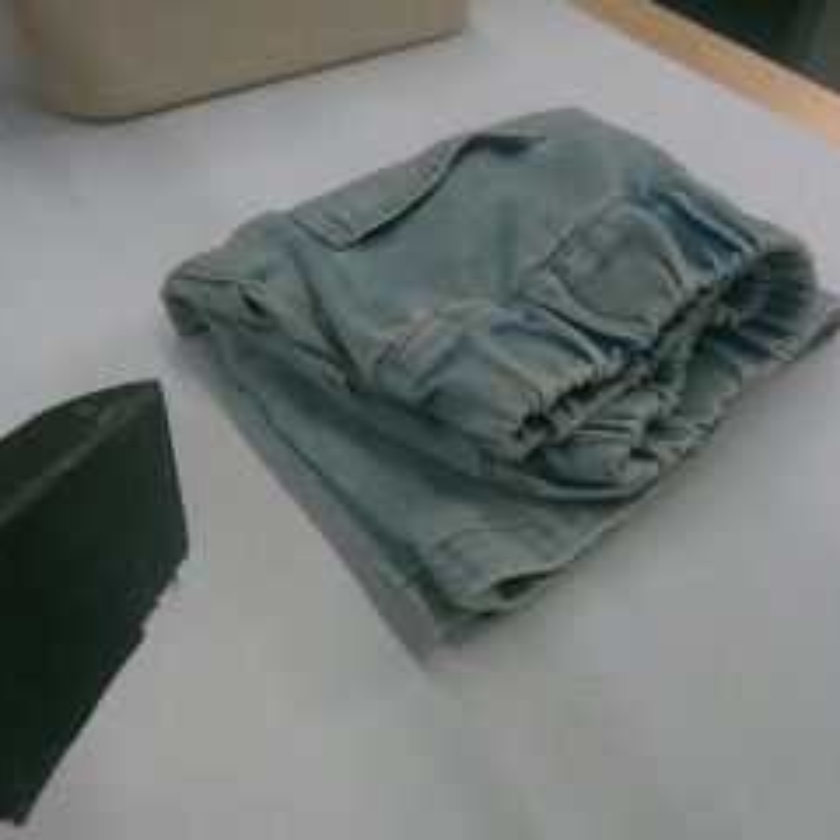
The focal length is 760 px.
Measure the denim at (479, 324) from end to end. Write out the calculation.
True size ≈ 15.9 cm
Opposite edges: (315, 471), (667, 156)
Size in pixels = √((667 - 315)² + (471 - 156)²) = 472 px
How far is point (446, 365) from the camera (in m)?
0.207
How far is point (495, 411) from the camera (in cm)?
19.7
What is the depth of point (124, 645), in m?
0.077
